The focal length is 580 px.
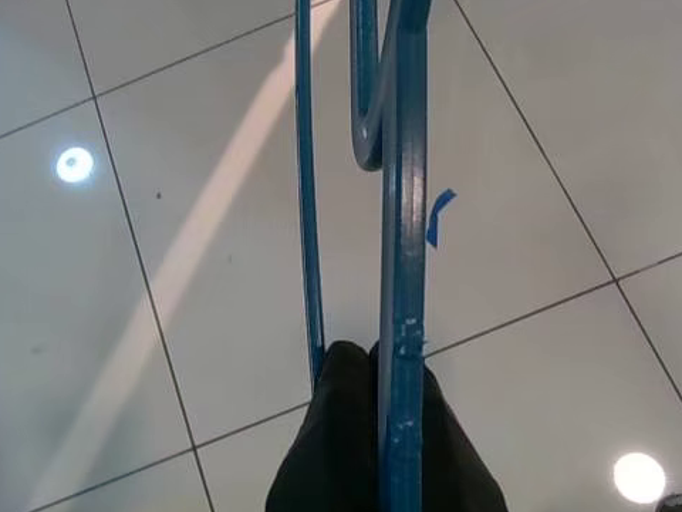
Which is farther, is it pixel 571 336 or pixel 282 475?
pixel 571 336

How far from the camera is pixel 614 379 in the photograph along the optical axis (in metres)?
0.630

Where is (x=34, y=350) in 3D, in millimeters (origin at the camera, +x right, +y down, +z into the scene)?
(-394, 122, 721)

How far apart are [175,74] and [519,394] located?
0.628m

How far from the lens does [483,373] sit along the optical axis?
64.4cm

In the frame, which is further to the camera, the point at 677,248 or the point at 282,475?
the point at 677,248

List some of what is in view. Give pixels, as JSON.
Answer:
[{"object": "blue hanger", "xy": [397, 205]}]

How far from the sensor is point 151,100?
81.7 cm

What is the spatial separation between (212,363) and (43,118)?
0.447 m

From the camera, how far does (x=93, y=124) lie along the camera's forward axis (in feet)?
2.671

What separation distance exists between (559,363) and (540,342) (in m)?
0.030

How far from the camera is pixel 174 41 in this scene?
33.23 inches

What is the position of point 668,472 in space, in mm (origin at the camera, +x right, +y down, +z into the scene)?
(345, 229, 596)

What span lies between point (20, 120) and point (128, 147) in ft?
0.584

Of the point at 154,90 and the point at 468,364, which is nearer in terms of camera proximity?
the point at 468,364

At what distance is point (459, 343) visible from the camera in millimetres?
657

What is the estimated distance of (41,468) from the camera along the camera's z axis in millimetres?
672

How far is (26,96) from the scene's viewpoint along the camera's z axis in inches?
33.05
